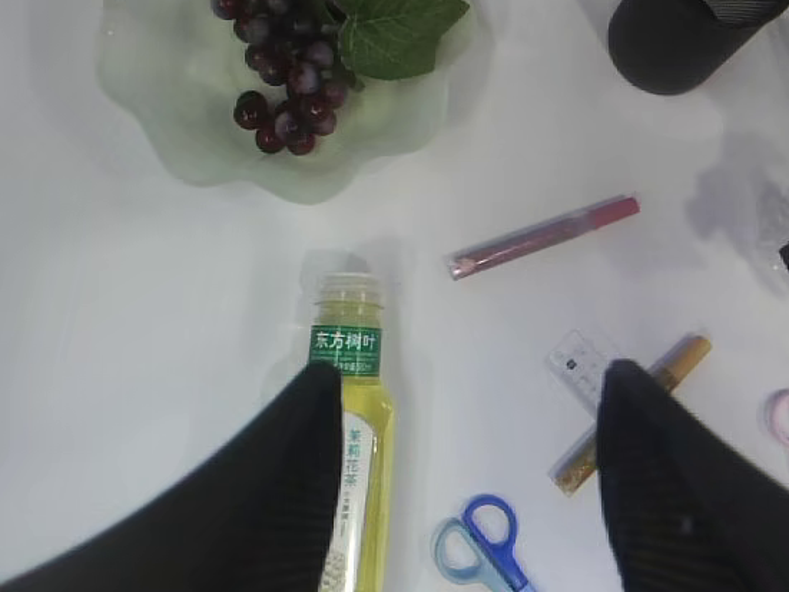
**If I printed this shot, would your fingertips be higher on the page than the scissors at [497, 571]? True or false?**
true

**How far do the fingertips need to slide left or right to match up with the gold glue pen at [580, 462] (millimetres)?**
right 70 millimetres

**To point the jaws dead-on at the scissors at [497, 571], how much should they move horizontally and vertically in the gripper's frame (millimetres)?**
right 19 millimetres; down 267 millimetres

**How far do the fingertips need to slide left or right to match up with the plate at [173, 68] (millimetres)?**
left 185 millimetres

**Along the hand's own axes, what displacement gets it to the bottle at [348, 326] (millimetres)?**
left 65 millimetres; down 120 millimetres; forward 244 millimetres

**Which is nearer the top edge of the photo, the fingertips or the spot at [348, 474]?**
the fingertips

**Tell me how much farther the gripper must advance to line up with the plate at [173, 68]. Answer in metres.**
0.352 metres

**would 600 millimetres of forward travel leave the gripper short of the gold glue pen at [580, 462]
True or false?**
false

